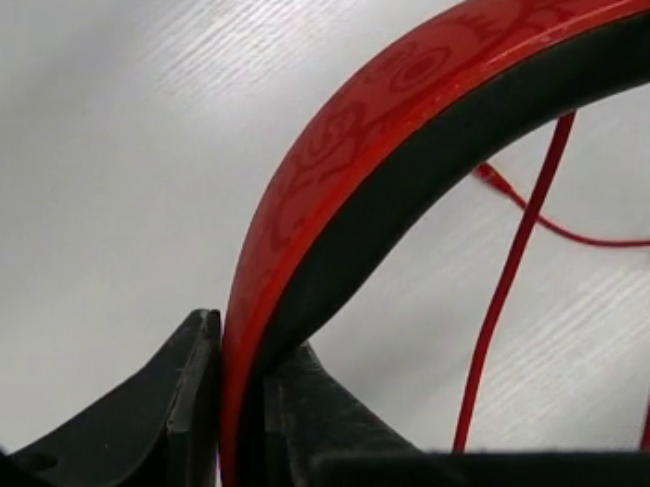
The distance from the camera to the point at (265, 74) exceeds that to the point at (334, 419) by 0.260 m.
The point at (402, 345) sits 0.356 m from the camera.
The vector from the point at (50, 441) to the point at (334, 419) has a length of 0.033 m.
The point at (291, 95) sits 0.350 m from the camera.
